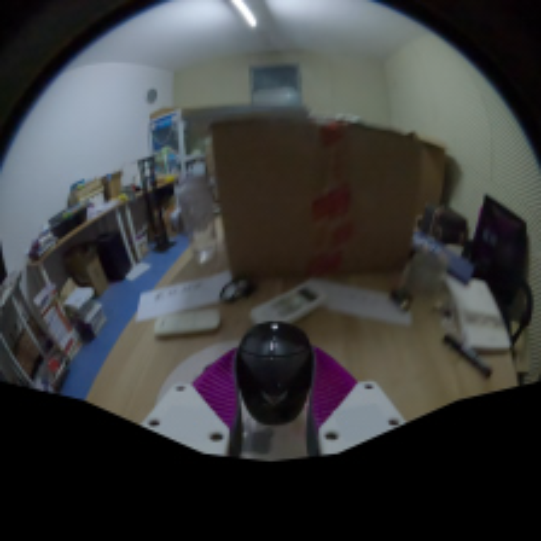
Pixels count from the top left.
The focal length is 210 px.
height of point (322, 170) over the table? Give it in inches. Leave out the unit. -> 8.7
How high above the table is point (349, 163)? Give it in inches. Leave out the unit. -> 9.3
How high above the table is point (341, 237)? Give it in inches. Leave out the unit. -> 3.6
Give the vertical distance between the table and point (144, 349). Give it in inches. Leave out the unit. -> 0.0
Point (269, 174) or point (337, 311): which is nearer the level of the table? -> point (337, 311)
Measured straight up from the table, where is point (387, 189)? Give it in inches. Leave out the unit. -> 7.7
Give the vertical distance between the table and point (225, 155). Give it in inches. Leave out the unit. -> 10.1
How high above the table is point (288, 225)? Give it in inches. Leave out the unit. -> 4.8
